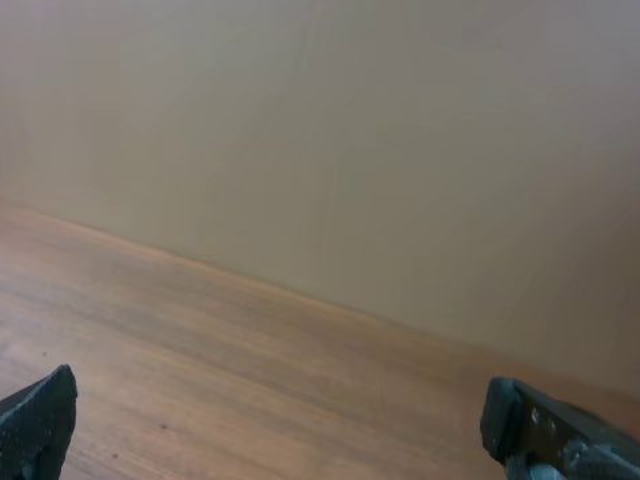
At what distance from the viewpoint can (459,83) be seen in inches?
21.91

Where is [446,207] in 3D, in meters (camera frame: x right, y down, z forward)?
(0.170, -0.045, 0.605)

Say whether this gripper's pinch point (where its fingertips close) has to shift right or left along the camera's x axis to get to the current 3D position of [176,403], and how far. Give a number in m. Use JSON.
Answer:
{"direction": "left", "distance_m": 0.131}

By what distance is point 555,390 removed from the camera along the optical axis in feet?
1.96

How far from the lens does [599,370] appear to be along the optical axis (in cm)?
62.3

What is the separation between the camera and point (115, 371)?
42.8cm

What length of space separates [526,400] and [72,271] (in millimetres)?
634

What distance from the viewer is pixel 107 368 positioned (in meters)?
0.43

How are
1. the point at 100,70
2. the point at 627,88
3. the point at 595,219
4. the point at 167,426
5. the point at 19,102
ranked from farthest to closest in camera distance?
the point at 19,102
the point at 100,70
the point at 595,219
the point at 627,88
the point at 167,426

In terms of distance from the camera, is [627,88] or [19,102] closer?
[627,88]

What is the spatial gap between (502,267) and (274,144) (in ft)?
1.19

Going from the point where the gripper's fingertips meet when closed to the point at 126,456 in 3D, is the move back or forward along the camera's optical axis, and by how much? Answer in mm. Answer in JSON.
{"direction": "forward", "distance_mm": 246}

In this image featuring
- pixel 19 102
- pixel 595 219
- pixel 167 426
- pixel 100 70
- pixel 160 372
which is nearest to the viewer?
pixel 167 426

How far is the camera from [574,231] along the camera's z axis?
1.903ft

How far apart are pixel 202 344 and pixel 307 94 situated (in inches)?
14.24

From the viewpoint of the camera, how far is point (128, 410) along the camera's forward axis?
38.5 cm

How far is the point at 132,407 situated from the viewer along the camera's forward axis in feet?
1.28

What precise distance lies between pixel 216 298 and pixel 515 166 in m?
0.44

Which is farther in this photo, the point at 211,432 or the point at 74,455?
the point at 211,432

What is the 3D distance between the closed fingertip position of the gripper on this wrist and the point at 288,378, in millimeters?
412

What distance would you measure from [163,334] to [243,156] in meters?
0.28

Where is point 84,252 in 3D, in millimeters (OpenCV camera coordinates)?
(-370, 20, 650)

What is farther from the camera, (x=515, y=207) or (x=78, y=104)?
(x=78, y=104)

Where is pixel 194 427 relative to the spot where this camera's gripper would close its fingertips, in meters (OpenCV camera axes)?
(-0.108, 0.137, 0.292)

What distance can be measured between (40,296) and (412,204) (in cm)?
50.3

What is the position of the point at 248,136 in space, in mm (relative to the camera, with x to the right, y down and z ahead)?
(-107, -153, 634)

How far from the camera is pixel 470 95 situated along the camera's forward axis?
558 millimetres
